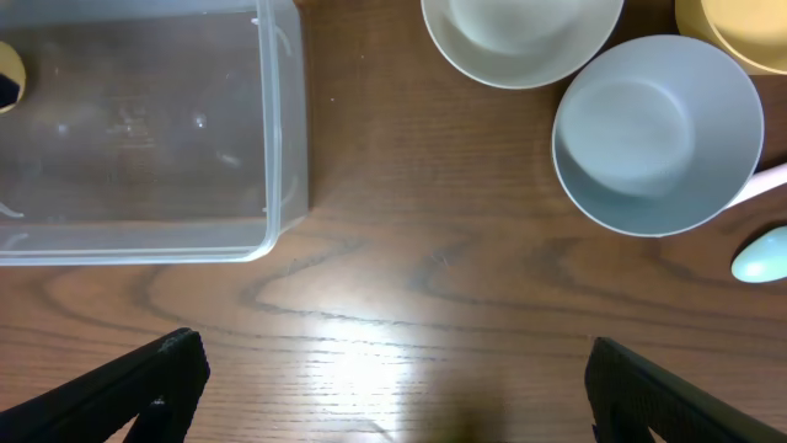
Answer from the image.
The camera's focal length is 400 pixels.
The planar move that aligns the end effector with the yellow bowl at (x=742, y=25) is 9.2 inches to the right and 3.1 inches up.
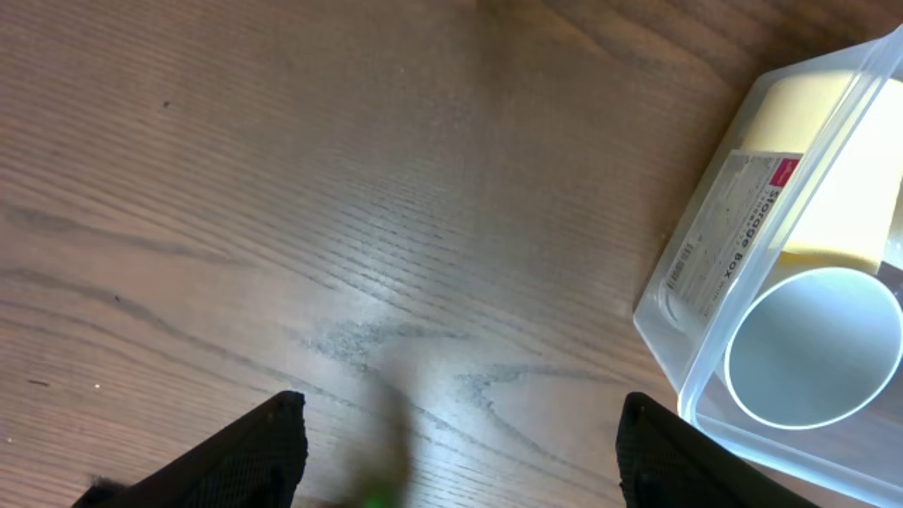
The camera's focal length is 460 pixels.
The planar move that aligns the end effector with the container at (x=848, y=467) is 7.8 inches to the right and 4.9 inches down.
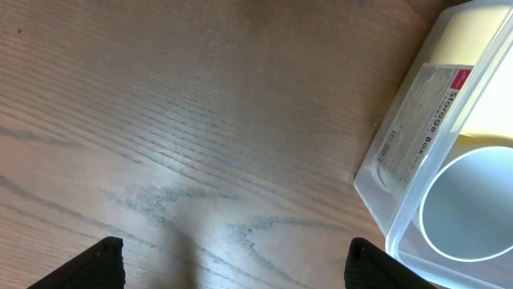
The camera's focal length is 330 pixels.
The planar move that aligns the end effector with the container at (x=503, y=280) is 7.8 inches to the right and 4.8 inches down.
